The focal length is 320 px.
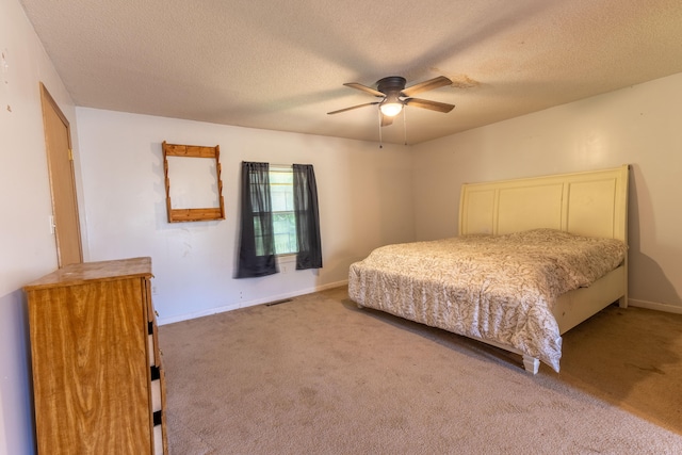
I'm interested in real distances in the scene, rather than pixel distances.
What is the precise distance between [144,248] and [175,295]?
0.62m

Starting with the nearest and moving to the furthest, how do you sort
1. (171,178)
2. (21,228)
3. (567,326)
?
(21,228) < (567,326) < (171,178)

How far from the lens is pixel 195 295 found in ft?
12.3

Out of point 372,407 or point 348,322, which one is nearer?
point 372,407

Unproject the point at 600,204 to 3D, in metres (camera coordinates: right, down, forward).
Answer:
(2.83, -0.26, 3.46)

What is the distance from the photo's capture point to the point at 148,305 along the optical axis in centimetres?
148

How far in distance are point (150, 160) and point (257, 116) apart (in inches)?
49.2

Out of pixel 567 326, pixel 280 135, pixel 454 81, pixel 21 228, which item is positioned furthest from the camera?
pixel 280 135

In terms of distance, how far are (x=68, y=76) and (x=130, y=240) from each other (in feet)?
5.22

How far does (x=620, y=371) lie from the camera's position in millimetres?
2143

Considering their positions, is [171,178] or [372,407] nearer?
[372,407]

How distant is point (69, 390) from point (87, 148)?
2809 millimetres

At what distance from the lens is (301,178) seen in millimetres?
4402

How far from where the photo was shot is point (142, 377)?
1.30m

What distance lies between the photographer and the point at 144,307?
1.30m

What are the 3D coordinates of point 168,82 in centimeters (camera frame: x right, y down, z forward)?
(-144, -121, 266)

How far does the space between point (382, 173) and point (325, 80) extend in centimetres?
278

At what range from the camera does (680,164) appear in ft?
10.0

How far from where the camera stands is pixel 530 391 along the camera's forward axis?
6.50 ft

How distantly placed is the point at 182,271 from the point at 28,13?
8.41ft

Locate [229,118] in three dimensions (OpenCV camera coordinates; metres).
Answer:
(-1.29, -1.26, 3.68)

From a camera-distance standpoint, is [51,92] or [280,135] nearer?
[51,92]

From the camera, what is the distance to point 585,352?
2.44 meters
